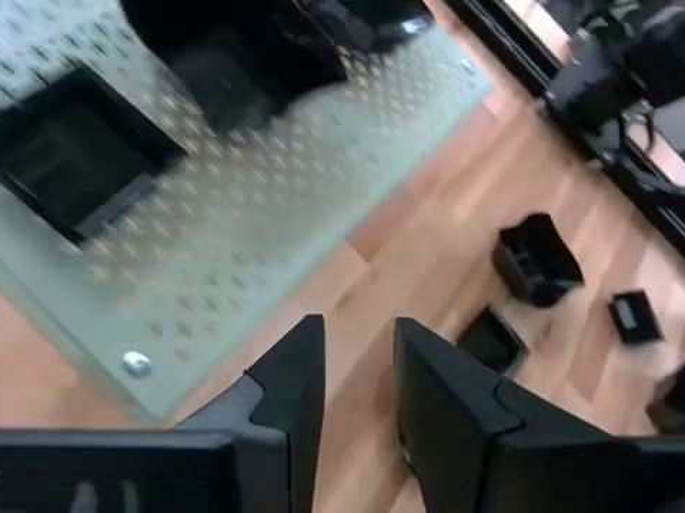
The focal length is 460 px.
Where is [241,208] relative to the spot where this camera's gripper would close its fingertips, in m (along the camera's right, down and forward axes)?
(-0.054, -0.043, 0.109)

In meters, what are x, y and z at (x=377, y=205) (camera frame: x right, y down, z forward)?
(0.019, -0.028, 0.262)

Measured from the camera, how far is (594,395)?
18.68 inches

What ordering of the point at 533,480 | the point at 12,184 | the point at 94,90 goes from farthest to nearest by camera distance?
1. the point at 94,90
2. the point at 12,184
3. the point at 533,480

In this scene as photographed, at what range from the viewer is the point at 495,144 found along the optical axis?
54.4 cm

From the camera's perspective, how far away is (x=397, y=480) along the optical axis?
13.86 inches

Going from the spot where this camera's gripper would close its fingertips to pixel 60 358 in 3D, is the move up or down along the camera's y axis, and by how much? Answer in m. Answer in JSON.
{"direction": "down", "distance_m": 0.044}

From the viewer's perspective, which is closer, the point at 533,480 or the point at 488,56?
the point at 533,480

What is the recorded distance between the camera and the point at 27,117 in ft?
0.593

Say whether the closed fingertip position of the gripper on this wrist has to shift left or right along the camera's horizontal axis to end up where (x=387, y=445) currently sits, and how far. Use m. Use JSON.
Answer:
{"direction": "right", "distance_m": 0.029}

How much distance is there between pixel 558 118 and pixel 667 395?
0.346 metres

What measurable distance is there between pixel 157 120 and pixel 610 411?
49.7cm

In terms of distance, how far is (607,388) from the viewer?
487 millimetres

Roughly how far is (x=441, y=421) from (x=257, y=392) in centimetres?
3.1

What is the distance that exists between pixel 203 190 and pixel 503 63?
53.1 cm

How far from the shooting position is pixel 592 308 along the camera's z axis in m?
0.520

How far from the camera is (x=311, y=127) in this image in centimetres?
25.6

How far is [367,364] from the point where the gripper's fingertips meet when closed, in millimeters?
273

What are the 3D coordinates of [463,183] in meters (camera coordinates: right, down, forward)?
(0.127, -0.078, 0.497)

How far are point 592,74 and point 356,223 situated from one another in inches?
20.13

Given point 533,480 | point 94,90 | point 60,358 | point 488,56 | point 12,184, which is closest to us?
point 533,480

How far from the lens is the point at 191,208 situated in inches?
8.19

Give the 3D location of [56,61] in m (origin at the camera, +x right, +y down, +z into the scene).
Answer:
(-0.130, -0.088, 0.204)

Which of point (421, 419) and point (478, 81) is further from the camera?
point (478, 81)

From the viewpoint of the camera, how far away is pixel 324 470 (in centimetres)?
33.0

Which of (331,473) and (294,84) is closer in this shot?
(294,84)

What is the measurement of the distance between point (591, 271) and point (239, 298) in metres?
0.475
